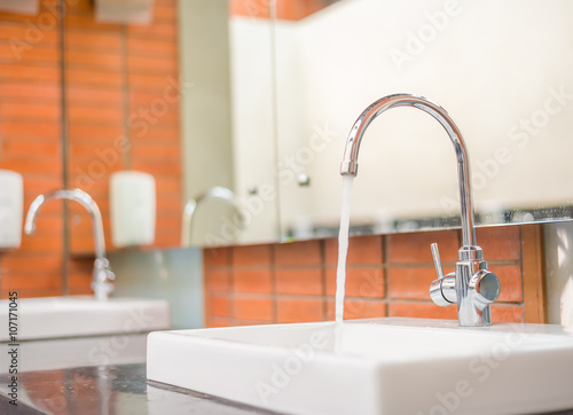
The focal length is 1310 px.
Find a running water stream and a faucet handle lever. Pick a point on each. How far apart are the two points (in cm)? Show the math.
Running water stream: at (343, 247), depth ≈ 171.6 cm
Faucet handle lever: at (437, 259), depth ≈ 174.2 cm
Offset in the image plane ≈ 12.8 cm
Depth offset = 174.2 - 171.6 = 2.6 cm
Total distance = √(offset in the image plane² + depth offset²) = √(12.8² + 2.6²) = 13.1 cm
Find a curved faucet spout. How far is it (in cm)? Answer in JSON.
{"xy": [445, 124], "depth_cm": 171.5}
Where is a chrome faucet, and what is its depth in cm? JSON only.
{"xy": [471, 257], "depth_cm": 168.0}
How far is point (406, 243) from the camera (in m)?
1.988
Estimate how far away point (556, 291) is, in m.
1.729
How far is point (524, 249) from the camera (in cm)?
177.7
